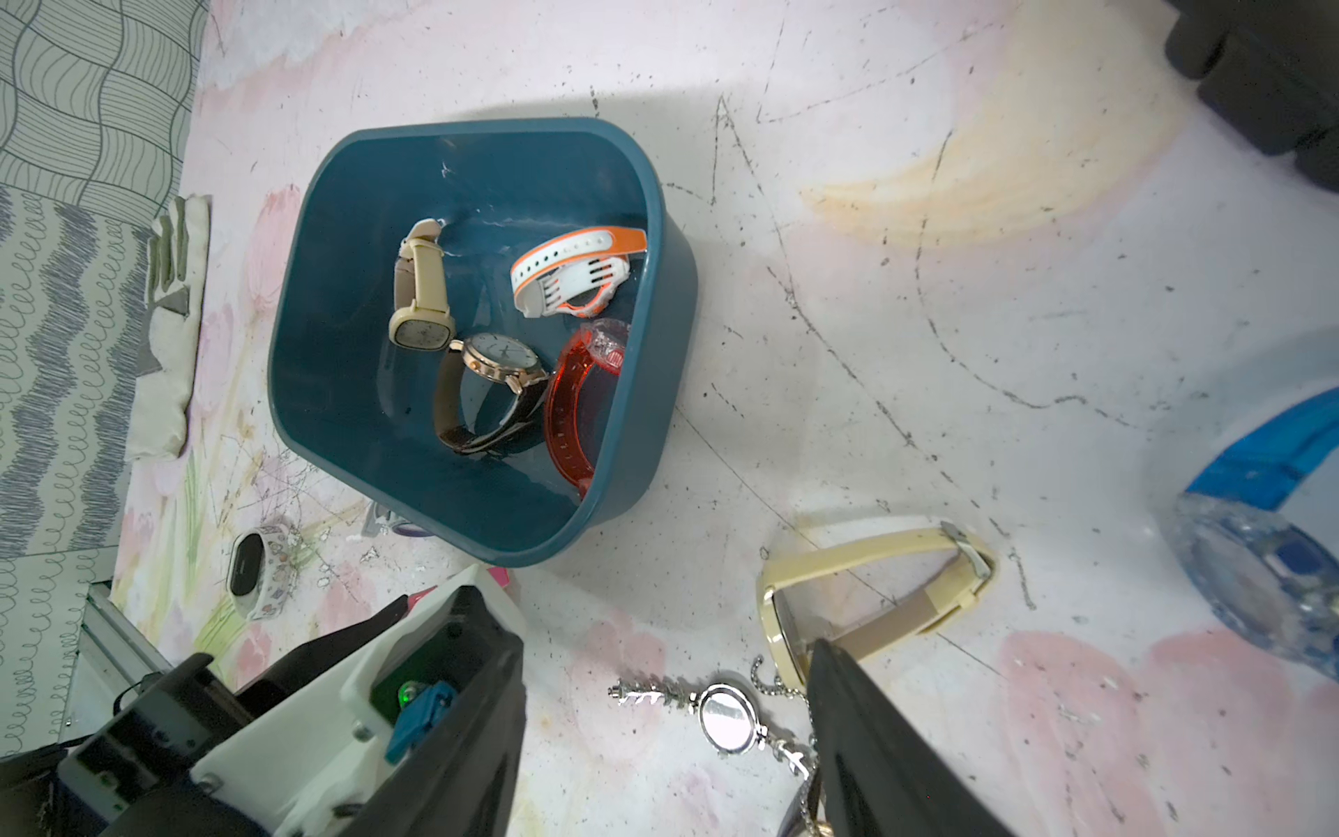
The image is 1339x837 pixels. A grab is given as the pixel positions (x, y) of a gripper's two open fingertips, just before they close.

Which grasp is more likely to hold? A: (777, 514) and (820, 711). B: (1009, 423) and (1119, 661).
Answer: A

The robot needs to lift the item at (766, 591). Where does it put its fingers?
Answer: [[847, 505], [910, 684]]

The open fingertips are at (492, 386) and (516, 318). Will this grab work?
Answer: Yes

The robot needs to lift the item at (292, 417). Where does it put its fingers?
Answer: [[488, 384], [504, 315]]

